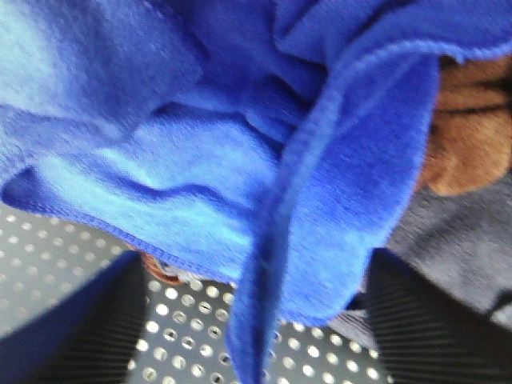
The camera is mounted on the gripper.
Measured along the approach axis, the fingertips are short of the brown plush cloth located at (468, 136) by 29 mm.
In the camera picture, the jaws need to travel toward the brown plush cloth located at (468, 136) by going up.
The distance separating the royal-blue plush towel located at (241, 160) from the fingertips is 58 mm.
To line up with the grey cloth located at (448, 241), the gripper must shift right.
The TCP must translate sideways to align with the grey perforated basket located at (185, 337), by 35 mm left.
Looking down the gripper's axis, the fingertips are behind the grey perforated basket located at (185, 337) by 63 mm.
